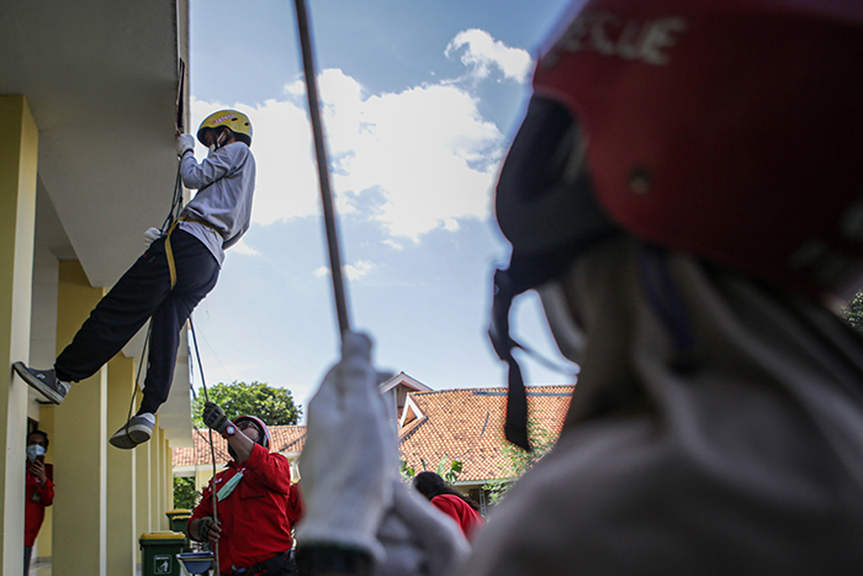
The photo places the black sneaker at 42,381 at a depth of 14.3 ft.
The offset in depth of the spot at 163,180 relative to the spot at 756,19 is 13.6 ft.
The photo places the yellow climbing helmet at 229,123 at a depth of 15.9 ft.
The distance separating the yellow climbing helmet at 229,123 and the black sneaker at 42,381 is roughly 4.8 ft.
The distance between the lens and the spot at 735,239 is 5.2 ft.
